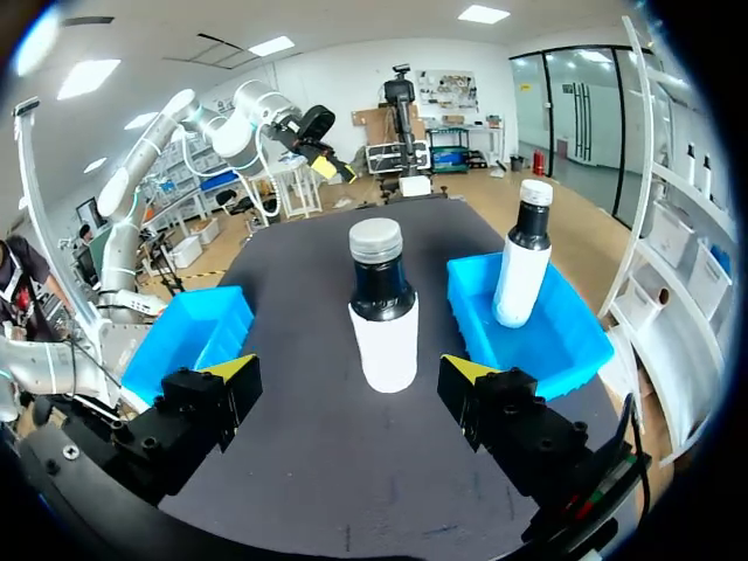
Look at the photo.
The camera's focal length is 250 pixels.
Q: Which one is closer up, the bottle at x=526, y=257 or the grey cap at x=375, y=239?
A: the grey cap
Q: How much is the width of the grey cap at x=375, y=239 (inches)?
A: 1.5 inches
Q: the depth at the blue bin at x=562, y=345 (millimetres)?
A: 252 millimetres
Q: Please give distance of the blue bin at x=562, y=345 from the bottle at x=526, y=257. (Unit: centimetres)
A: 15.3 centimetres
